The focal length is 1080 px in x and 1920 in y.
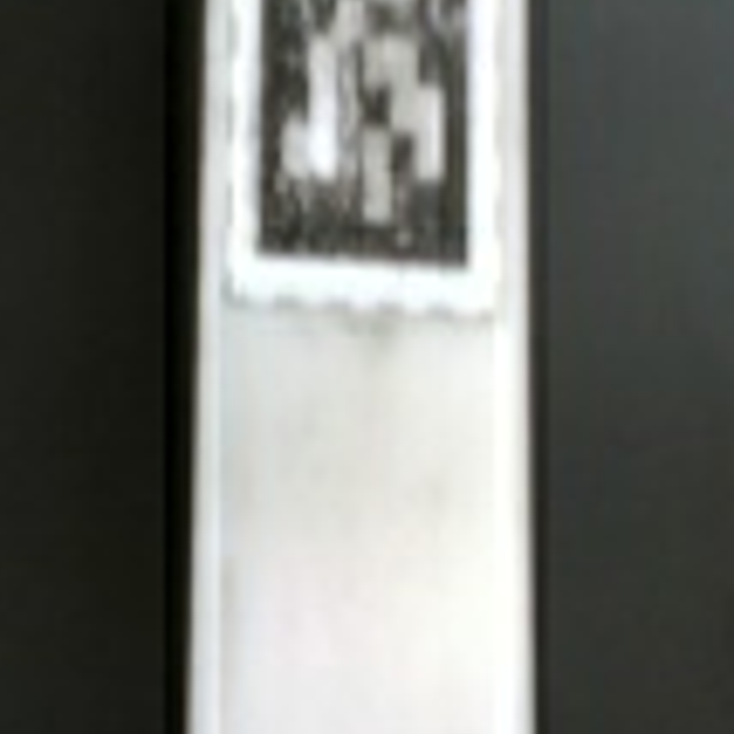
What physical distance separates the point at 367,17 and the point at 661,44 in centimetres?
7.9

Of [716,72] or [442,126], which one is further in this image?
[716,72]

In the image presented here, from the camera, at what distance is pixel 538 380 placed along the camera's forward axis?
0.16 metres

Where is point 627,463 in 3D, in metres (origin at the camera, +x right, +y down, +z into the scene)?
(0.037, 0.008, 0.160)

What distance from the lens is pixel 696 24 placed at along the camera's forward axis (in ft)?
0.55

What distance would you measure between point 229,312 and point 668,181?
89mm

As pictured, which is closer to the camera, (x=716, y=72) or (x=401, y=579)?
(x=401, y=579)

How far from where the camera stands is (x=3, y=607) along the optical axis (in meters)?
0.15

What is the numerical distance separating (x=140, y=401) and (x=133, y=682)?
23 millimetres

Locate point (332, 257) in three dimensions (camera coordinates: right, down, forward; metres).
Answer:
(-0.003, -0.006, 0.099)

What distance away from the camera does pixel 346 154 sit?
100 mm

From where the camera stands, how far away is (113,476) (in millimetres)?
153

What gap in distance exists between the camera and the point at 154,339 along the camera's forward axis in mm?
156

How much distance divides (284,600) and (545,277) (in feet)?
0.25

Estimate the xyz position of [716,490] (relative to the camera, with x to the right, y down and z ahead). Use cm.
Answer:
(5.0, 1.0, 16.0)

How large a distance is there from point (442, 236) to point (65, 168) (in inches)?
3.06

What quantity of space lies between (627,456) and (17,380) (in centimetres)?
8.8

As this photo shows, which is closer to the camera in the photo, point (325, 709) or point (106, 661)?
point (325, 709)

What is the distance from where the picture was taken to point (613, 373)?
161mm

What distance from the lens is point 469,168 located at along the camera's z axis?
101 mm

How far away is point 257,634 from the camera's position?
0.311 ft
